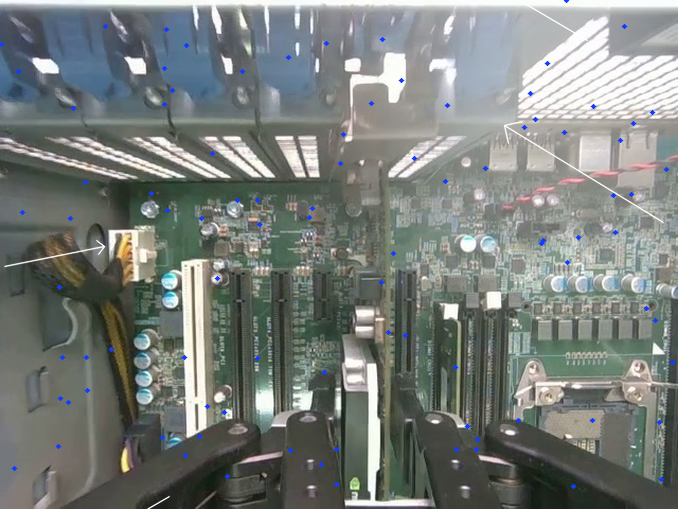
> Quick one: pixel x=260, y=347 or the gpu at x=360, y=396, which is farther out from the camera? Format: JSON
{"answer": "pixel x=260, y=347"}
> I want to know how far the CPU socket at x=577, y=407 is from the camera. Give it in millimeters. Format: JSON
{"answer_mm": 214}
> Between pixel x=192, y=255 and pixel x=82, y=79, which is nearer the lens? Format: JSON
{"answer": "pixel x=82, y=79"}
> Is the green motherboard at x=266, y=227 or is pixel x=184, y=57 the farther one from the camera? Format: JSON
{"answer": "green motherboard at x=266, y=227"}
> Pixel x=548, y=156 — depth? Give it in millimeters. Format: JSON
{"answer_mm": 192}
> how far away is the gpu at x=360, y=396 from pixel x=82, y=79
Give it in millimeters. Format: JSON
{"answer_mm": 115}
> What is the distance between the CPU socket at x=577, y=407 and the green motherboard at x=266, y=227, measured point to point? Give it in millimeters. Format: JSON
{"answer_mm": 185}
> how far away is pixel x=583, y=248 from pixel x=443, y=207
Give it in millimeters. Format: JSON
{"answer_mm": 76}
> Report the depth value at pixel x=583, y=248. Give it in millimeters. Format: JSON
{"answer_mm": 212}
